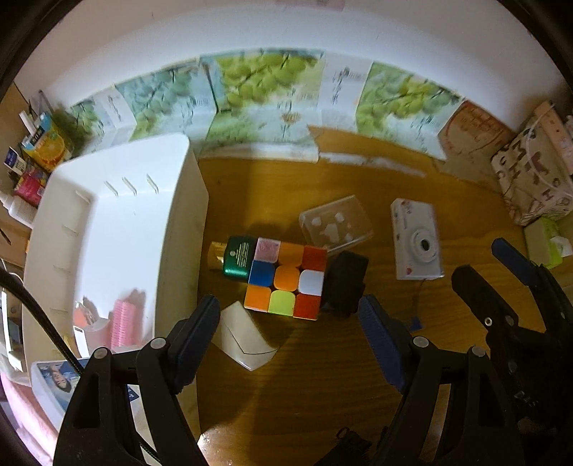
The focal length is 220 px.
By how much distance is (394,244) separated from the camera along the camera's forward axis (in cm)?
22.1

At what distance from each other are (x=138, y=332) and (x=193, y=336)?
16.7 centimetres

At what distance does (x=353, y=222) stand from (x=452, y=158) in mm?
247

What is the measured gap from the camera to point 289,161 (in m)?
0.250

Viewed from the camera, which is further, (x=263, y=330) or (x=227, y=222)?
(x=227, y=222)

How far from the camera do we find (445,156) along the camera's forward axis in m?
0.265

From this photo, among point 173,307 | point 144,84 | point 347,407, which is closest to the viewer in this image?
point 173,307

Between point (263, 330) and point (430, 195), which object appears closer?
point (263, 330)

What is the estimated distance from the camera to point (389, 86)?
217mm

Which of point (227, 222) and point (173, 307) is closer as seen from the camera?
point (173, 307)

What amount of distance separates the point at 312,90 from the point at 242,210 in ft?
0.617

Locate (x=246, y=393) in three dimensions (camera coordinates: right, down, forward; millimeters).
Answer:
(-38, 145, 170)

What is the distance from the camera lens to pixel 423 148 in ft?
0.877

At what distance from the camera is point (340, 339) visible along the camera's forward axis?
19.0 centimetres

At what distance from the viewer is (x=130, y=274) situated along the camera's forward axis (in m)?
0.201

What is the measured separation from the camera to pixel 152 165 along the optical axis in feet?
0.625

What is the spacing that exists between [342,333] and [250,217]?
0.148m

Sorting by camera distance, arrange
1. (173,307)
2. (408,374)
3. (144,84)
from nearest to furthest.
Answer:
1. (408,374)
2. (173,307)
3. (144,84)

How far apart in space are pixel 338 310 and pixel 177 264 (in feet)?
0.444

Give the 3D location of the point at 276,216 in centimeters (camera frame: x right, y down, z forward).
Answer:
(-1.1, -2.4, 22.7)

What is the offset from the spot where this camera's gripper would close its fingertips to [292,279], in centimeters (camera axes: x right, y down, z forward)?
(0.4, -0.7, 2.4)

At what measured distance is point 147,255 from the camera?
0.208m

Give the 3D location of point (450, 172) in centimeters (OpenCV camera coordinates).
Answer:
(25.0, -10.3, 25.7)

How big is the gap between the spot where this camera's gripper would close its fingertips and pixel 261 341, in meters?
0.059

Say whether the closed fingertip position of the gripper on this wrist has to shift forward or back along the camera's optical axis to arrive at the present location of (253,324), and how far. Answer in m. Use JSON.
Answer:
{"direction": "forward", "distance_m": 0.037}

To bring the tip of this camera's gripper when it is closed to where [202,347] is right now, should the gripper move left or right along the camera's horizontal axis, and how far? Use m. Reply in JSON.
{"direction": "left", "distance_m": 0.037}

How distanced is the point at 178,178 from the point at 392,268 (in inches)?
8.50
